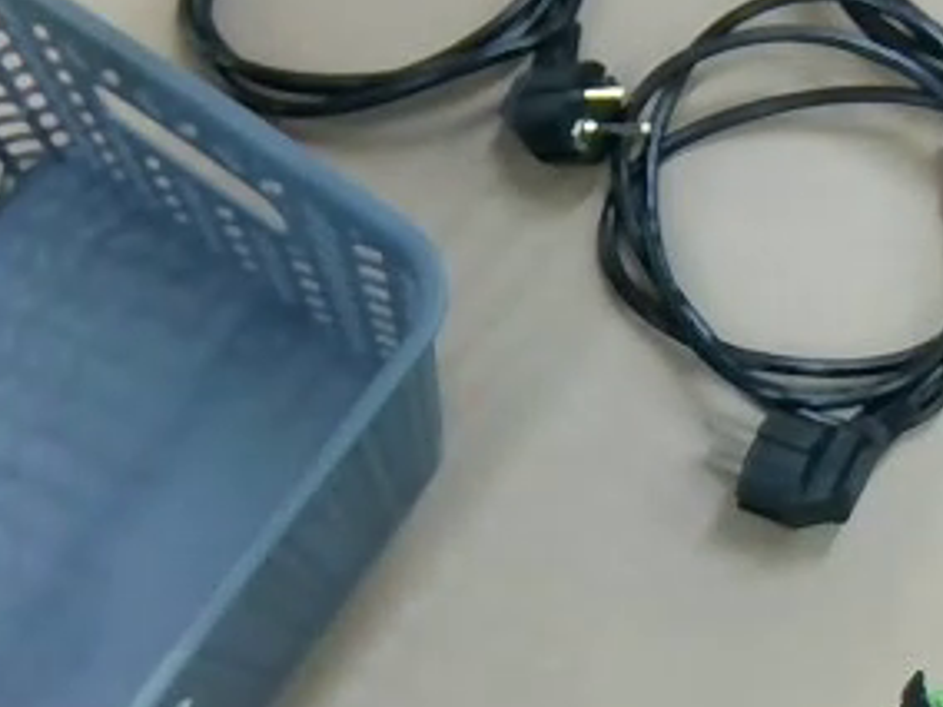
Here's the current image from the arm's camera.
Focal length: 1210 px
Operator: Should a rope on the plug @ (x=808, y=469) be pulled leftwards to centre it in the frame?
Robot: Yes.
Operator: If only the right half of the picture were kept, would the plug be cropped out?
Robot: No.
